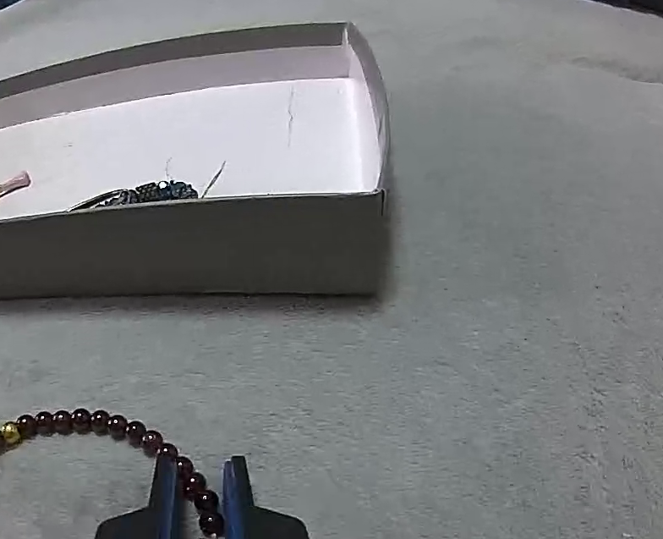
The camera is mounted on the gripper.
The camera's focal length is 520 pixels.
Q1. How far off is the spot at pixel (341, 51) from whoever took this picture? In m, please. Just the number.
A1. 0.29

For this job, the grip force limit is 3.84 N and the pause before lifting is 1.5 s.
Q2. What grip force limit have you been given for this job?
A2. The grip force limit is 3.84 N.

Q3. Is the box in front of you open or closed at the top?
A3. The box is open at the top.

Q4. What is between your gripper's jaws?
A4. A string of dark red beads

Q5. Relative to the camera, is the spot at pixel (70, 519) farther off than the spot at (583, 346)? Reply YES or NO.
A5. NO.

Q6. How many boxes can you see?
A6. There is one box.

